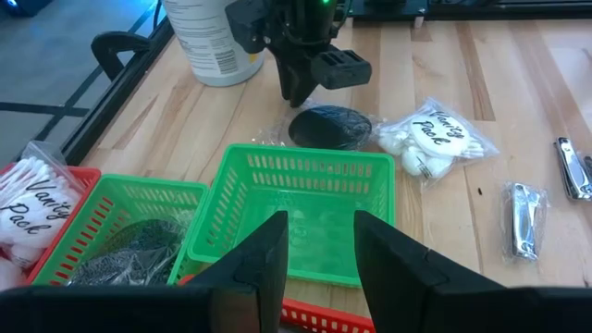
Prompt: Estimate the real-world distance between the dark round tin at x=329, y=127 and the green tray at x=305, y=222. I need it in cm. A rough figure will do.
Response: ~12 centimetres

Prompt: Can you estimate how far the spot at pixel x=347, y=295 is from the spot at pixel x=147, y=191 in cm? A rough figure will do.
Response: ~20 centimetres

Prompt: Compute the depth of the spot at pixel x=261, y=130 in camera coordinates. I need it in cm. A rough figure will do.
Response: ~37 centimetres

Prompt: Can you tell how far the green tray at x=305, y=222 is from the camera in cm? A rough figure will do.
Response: ~29 centimetres

